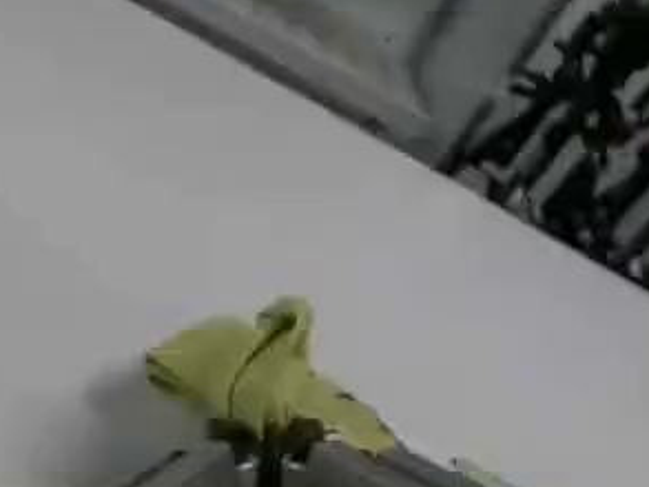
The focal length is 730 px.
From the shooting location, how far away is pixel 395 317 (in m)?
0.400

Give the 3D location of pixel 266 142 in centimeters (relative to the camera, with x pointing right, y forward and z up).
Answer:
(-4.2, 50.7, 7.0)

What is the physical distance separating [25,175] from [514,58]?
0.772 m

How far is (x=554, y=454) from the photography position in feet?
1.243

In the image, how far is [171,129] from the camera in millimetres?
437

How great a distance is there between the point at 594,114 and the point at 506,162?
20.1cm

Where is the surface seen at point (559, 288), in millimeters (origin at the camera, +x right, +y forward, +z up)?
(180, 601, -36)

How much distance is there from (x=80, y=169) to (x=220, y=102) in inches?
7.66

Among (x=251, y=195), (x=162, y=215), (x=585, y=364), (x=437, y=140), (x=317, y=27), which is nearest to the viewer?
(x=162, y=215)

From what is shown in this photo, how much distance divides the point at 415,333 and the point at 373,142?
0.933 feet

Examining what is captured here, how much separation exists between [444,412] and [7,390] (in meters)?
0.208

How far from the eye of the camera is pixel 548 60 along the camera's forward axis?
56.11 inches

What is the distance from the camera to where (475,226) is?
0.612 m

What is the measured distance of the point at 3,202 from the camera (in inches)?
11.22

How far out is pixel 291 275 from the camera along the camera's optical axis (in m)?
0.375

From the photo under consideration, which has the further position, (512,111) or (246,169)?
(512,111)

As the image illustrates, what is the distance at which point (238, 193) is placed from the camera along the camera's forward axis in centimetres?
41.8

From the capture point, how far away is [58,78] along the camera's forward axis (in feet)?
1.329

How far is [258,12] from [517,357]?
0.817 meters

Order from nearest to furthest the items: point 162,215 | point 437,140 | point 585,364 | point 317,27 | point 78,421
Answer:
point 78,421 → point 162,215 → point 585,364 → point 437,140 → point 317,27

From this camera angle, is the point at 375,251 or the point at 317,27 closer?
the point at 375,251

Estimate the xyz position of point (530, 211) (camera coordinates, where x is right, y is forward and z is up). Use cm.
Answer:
(32.6, 124.2, 5.2)

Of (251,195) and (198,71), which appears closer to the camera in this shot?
(251,195)
